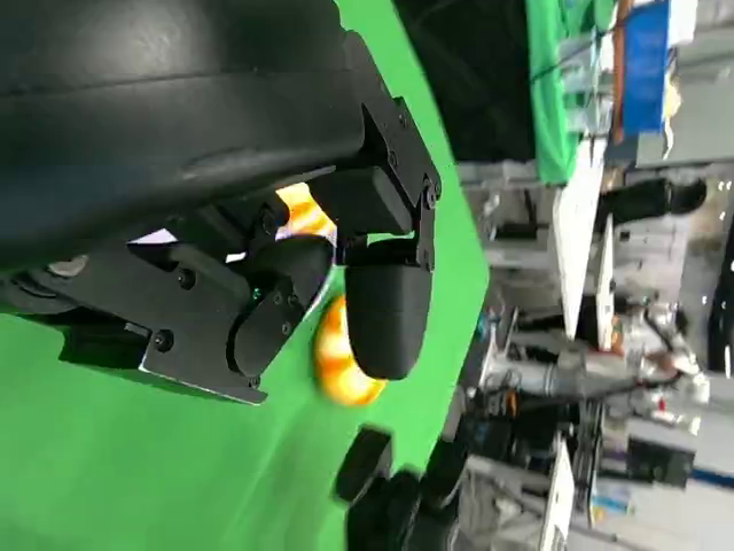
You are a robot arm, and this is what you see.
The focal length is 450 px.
- How far from the camera would you say the point at x=111, y=401 is? Tell me briefly.
- Approximately 25.6 centimeters.
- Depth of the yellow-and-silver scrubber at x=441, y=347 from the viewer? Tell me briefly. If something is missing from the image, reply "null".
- null
